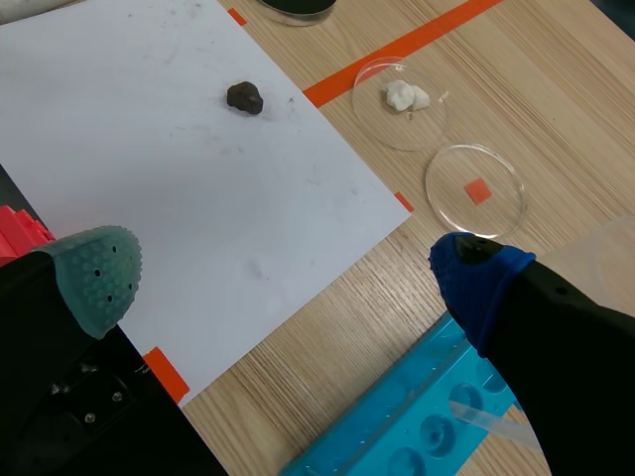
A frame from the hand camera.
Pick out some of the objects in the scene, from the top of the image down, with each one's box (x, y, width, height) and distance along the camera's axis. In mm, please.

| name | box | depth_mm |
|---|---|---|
| white paper sheet | [0, 0, 408, 405] | 290 |
| clear petri dish | [352, 58, 97, 93] | 338 |
| white cotton piece | [384, 80, 31, 32] | 332 |
| dark brown rock | [227, 81, 37, 34] | 300 |
| white cotton piece | [411, 86, 19, 25] | 338 |
| clear petri dish | [425, 144, 102, 95] | 332 |
| red plastic object | [464, 178, 28, 27] | 333 |
| red plastic object | [0, 206, 55, 60] | 221 |
| blue test tube rack | [280, 312, 236, 164] | 231 |
| red plastic object | [143, 347, 47, 57] | 236 |

